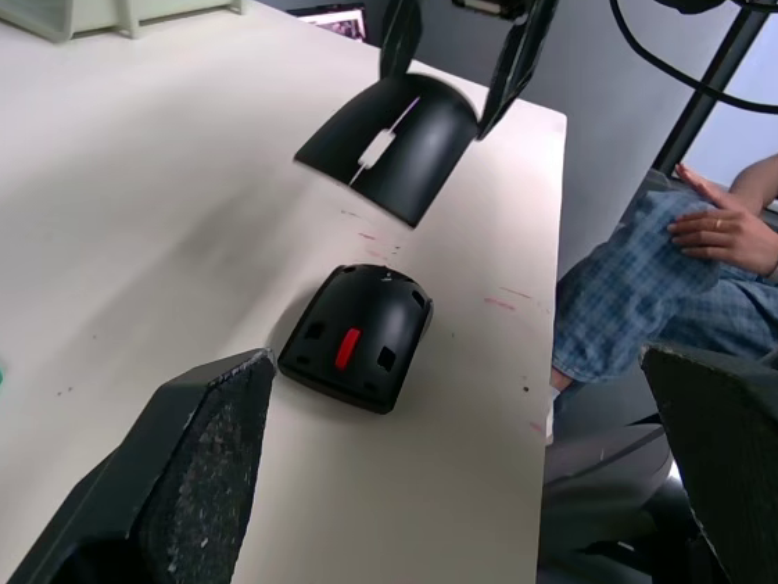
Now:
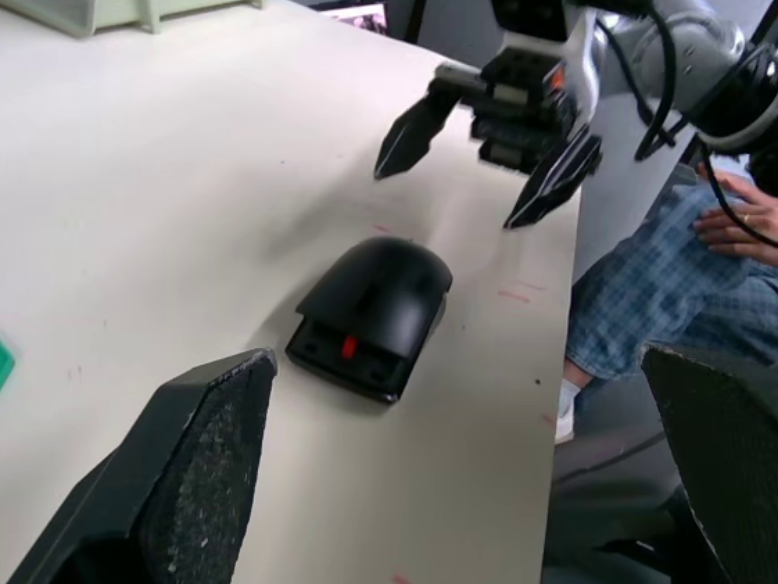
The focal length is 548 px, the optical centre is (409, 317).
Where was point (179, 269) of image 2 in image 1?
[167, 280]
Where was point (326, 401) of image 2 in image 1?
[319, 411]
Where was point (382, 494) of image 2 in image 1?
[377, 503]
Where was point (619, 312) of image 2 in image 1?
[596, 316]
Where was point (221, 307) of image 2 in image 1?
[211, 318]
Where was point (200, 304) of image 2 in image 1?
[190, 315]
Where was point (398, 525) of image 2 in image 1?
[395, 533]
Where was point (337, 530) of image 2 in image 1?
[335, 541]
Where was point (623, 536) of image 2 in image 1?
[605, 537]
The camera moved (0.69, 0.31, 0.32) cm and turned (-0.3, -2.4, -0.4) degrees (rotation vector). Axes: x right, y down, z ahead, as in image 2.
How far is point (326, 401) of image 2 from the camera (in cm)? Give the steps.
Match in image 1: (319, 411)
Lens distortion: small
Without the rotation = (319, 411) rotated by (0.3, 2.4, 0.4) degrees = (342, 407)
Parallax in x = 342 - 326 = 16 px
Pixels from centre = 342 - 409 = -67 px
Depth = (focal length * move right - pixels from centre * move ahead) / parallax = (548 * 0.69 - (-67) * 0.32) / 16 = (378.12 - (-21.44)) / 16 = 399.56 / 16 = 25.0 cm
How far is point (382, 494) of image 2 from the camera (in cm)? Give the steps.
Match in image 1: (377, 503)
Lens distortion: small
Without the rotation = (377, 503) rotated by (0.3, 2.4, 0.4) degrees = (399, 499)
Parallax in x = 399 - 382 = 17 px
Pixels from centre = 399 - 409 = -10 px
Depth = (focal length * move right - pixels from centre * move ahead) / parallax = (548 * 0.69 - (-10) * 0.32) / 17 = (378.12 - (-3.2)) / 17 = 381.32 / 17 = 22.4 cm
